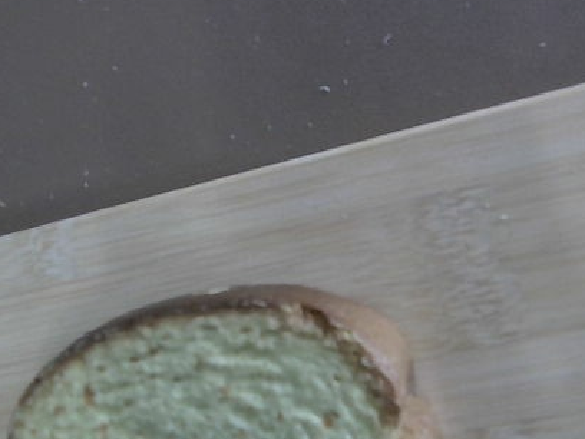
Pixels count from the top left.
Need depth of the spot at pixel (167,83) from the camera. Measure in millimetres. 197
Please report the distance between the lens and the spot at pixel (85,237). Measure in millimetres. 189
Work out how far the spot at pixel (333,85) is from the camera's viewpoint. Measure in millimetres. 182
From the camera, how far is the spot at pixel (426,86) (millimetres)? 174
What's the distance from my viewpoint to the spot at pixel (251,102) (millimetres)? 190
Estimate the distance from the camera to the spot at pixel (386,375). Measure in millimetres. 146
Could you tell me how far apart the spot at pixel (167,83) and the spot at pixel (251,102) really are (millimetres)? 27
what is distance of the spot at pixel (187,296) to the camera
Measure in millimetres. 179
